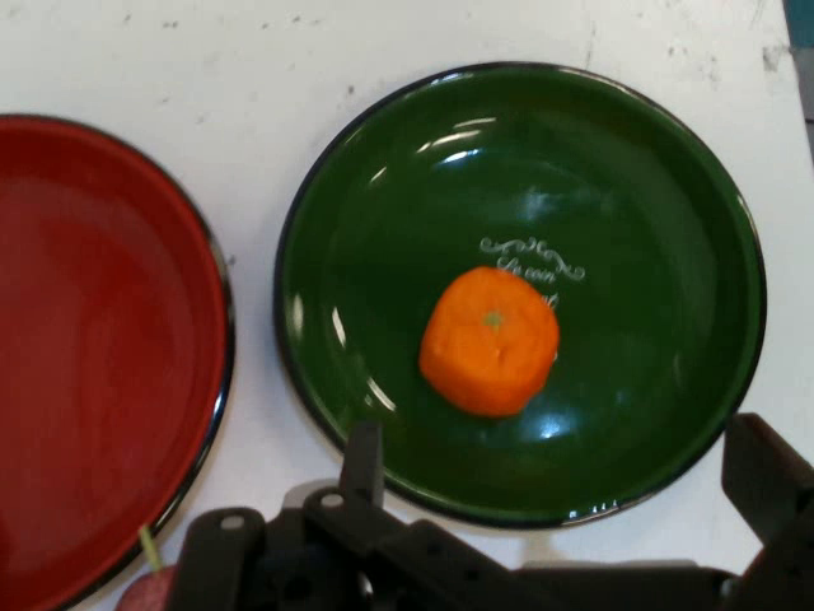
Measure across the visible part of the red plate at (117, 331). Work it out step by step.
Real size ≈ 20.1 cm
Opposite edges: (117, 140), (117, 570)
Size in the image = 570 − 140 = 430 px
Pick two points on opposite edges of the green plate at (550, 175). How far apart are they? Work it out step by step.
Real size ≈ 22.5 cm
Opposite edges: (331, 145), (712, 442)
Size in the image = √((712 − 331)² + (442 − 145)²) = 483 px
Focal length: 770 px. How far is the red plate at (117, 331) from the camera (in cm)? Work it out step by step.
Depth = focal length × real size / size in the image = 770 × 20.1 / 430 = 36.0 cm
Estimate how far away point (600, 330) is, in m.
0.38
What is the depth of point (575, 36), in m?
0.43
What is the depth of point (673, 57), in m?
0.43
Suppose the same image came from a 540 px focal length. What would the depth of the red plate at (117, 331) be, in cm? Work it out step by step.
Depth = focal length × real size / size in the image = 540 × 20.1 / 430 = 25.2 cm
